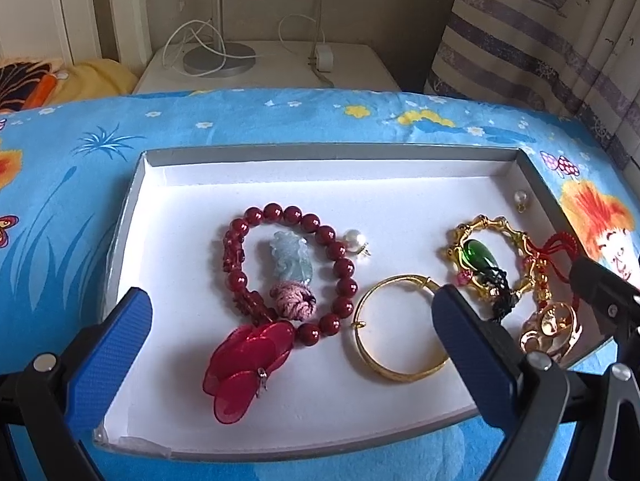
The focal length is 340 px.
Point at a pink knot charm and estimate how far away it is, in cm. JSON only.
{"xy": [294, 301], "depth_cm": 15.7}
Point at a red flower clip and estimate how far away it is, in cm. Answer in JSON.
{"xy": [252, 353], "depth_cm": 12.0}
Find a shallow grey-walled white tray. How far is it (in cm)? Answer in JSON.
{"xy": [405, 196], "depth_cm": 23.0}
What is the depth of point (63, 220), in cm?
19.2
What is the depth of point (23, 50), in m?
0.598
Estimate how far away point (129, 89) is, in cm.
60.5
